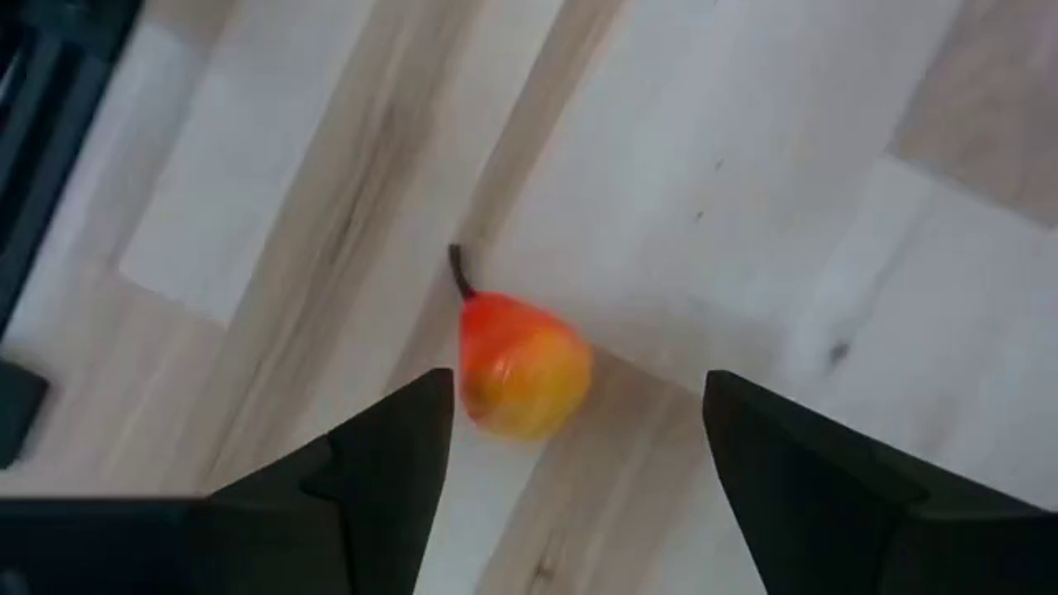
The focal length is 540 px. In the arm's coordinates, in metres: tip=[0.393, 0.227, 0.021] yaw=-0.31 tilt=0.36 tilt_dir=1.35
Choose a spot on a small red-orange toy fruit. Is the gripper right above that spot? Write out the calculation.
Small red-orange toy fruit: at (523, 352)
Going straight down, the gripper lands at: (577, 381)
Offset right in the picture ≈ -0.013 m
Offset up in the picture ≈ 0.007 m
Picture right, in the arm's axes = (cos(yaw), sin(yaw)) = (cos(-0.31), sin(-0.31)) = (0.952, -0.305)
Picture up, in the arm's axes = (-sin(yaw), cos(yaw)) = (0.305, 0.952)
Move = offset right * picture right + offset up * picture up = -0.013 * (0.952, -0.305) + 0.007 * (0.305, 0.952) = (-0.010, 0.011) m
Goal = tip + move = (0.393, 0.227) + (-0.010, 0.011) = (0.383, 0.238) m
Distance to move = sqrt((-0.010)^2 + 0.011^2) = 0.015 m
Lined up (within 0.02 m)? 0.015 < 0.02, so yes
